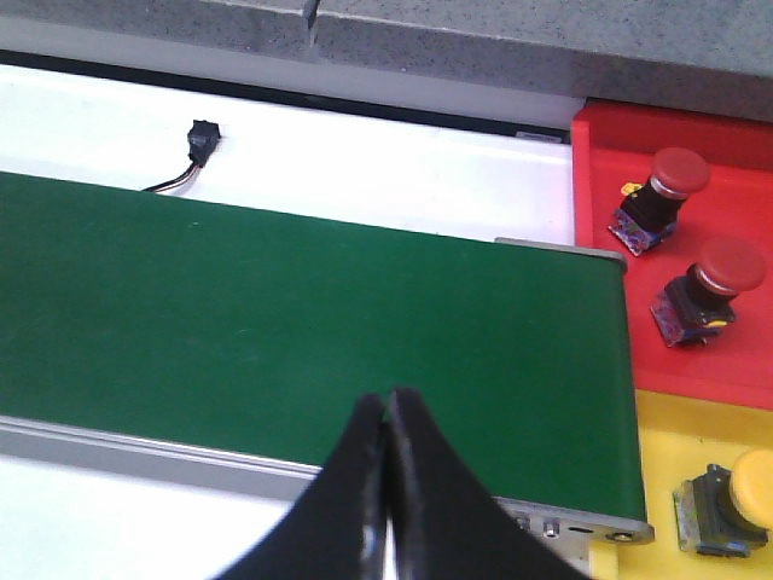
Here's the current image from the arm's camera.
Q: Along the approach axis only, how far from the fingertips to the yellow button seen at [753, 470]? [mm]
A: Still 133 mm.
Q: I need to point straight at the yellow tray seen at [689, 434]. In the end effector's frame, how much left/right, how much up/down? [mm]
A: The sideways and vertical offset from the gripper's axis to the yellow tray seen at [689, 434] is 180 mm right and 145 mm down.
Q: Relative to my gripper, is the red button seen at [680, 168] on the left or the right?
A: right
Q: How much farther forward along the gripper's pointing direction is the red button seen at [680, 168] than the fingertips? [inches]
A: 11.5 in along the approach axis.
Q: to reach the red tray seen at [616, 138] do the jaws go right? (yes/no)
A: Yes.
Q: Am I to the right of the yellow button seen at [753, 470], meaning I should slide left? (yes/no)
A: No.
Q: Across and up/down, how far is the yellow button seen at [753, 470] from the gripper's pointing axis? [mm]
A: To line the gripper up with the yellow button seen at [753, 470] in its own frame, it should move 168 mm right and 112 mm down.
